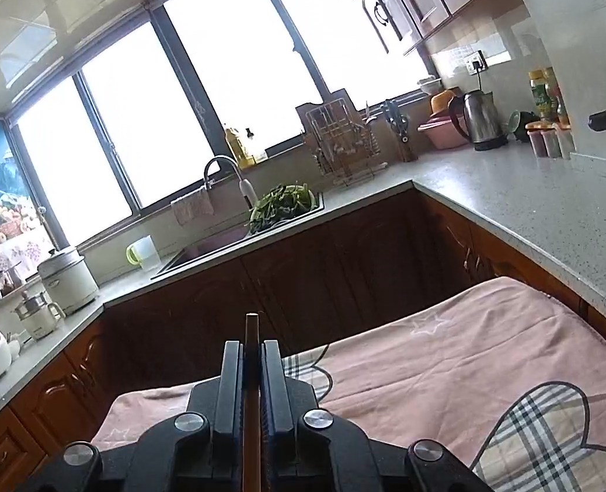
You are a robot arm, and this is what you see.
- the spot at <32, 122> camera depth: 1.89 meters.
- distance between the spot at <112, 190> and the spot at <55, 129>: 0.64 meters.
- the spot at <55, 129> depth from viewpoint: 1.91 meters.
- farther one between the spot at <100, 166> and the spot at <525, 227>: The spot at <100, 166>.
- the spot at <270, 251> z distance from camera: 1.34 meters.
